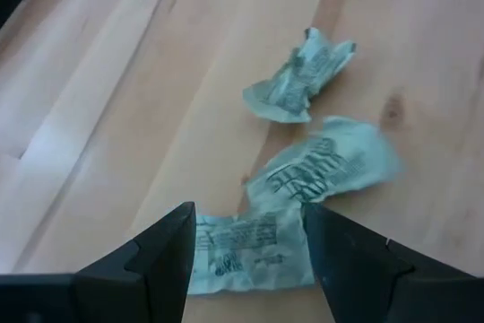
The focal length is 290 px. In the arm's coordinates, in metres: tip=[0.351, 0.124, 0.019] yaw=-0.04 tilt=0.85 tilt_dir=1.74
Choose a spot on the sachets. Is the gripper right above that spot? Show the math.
Sachets: pixel (248, 251)
Spot straight below the gripper: (251, 215)
Error right in the image ≈ -0.002 m
Error up in the image ≈ -0.013 m
Image right, in the arm's axes = (cos(yaw), sin(yaw)) = (cos(-0.04), sin(-0.04)) = (0.999, -0.040)
Image up, in the arm's axes = (-sin(yaw), cos(yaw)) = (0.040, 0.999)
Move = error right × image right + error up × image up = -0.002 × (0.999, -0.040) + (-0.013) × (0.040, 0.999) = (-0.003, -0.013) m
Target = tip + move = (0.351, 0.124) + (-0.003, -0.013) = (0.348, 0.111) m
Length of the move = √((-0.003)² + (-0.013)²) = 0.013 m
Lined up (within 0.02 m)? 0.013 < 0.02, so yes
